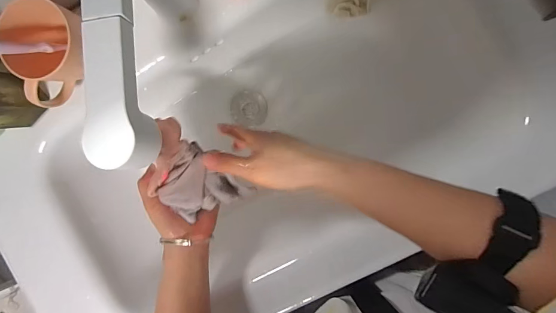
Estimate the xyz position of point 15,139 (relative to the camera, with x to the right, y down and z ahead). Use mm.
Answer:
(-349, -22, 409)

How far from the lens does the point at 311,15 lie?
500 mm

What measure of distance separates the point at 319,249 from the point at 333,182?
0.557 ft

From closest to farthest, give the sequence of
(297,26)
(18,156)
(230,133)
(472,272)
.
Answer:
(472,272) → (230,133) → (18,156) → (297,26)

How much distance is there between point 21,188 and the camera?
42.0 centimetres

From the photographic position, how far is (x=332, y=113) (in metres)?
0.534

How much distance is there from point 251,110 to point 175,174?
0.208m

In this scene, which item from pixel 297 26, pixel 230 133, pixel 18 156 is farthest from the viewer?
pixel 297 26

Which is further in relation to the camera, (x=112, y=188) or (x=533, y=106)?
(x=112, y=188)

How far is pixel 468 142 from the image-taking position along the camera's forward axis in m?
0.459

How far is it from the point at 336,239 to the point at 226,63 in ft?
0.973

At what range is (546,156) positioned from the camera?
41.5 cm

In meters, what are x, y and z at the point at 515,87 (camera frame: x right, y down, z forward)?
(0.261, -0.079, 0.414)

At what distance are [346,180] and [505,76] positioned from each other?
0.819 feet

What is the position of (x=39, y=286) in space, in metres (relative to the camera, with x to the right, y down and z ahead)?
(-0.323, 0.177, 0.432)

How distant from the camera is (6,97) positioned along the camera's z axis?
1.183ft

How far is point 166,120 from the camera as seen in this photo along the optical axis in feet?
1.186

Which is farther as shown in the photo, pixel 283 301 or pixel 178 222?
pixel 283 301

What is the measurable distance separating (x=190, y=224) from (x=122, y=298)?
0.202 metres

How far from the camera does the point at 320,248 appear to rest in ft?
1.478

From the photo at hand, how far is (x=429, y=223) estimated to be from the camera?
0.957 ft

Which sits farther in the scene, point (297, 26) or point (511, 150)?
point (297, 26)

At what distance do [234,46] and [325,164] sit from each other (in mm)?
284
